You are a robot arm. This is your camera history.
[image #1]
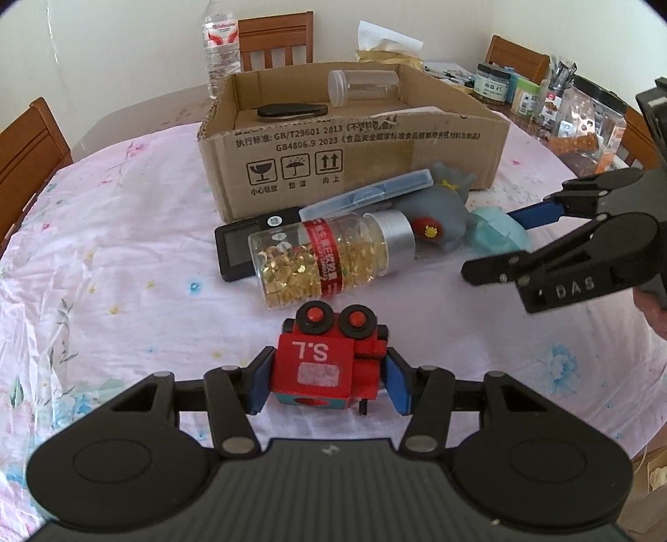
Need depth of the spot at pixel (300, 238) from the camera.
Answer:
16.1 centimeters
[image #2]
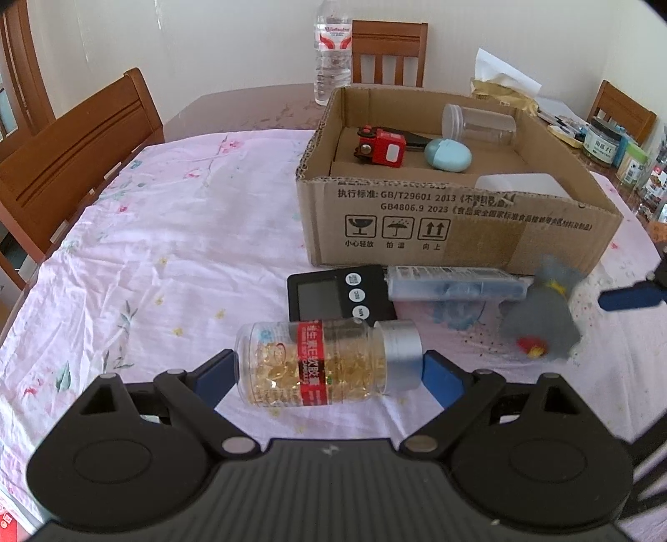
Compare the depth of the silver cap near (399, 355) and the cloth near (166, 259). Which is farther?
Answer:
the cloth
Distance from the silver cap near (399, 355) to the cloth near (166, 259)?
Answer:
20.6 centimeters
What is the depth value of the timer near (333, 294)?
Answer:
20.6 centimeters
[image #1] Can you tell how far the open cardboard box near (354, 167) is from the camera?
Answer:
21.8 centimeters
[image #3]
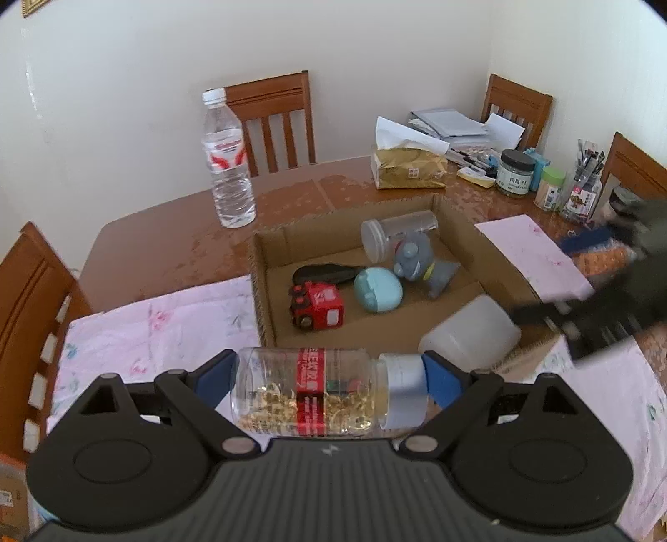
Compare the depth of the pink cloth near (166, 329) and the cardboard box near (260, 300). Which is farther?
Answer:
the pink cloth
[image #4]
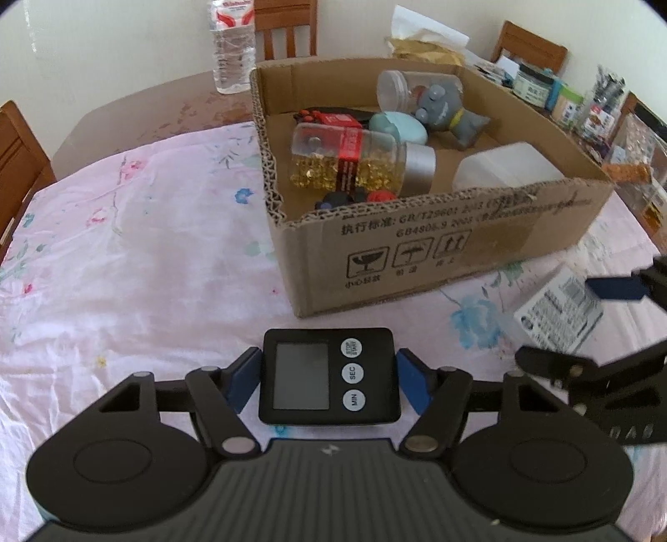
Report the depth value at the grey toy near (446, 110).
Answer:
23.6 centimeters
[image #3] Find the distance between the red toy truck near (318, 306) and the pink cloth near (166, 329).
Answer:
19.4 centimeters
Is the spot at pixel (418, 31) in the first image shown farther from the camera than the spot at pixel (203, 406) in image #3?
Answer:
yes
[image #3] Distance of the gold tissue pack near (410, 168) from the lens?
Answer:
50.3 centimeters
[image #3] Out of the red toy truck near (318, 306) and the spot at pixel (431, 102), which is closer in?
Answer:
the red toy truck near (318, 306)
